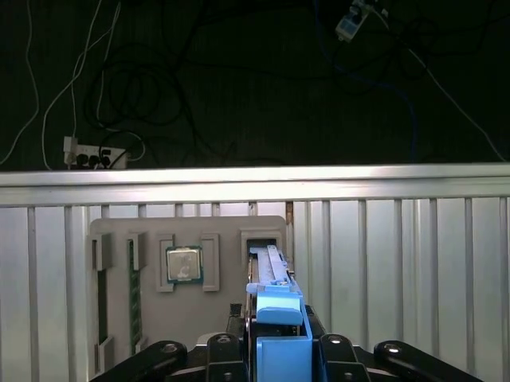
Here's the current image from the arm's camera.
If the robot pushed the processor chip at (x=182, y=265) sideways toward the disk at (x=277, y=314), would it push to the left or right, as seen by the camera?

right

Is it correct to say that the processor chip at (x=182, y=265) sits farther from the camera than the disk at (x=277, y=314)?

yes

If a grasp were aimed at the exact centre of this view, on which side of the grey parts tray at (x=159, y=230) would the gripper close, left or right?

right

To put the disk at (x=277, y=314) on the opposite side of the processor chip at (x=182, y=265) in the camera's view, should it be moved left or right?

left

